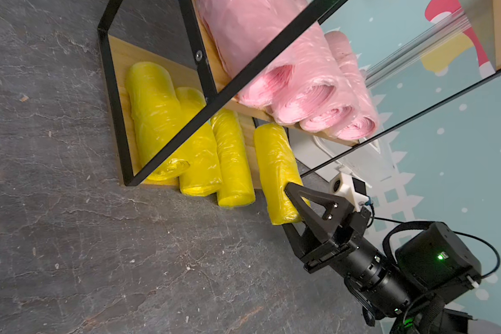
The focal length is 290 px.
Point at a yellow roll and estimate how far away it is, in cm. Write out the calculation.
Position in the image: (276, 164)
Edges: (260, 177), (298, 169)
Size in pixels = sqrt((298 - 260)^2 + (177 - 169)^2) = 39 px
Actual size ≈ 5.1 cm
Distance from the camera = focal length * actual size / size in pixels = 290 * 5.1 / 39 = 37.9 cm
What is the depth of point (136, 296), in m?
0.29
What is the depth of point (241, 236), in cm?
42.9
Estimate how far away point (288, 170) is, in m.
0.38
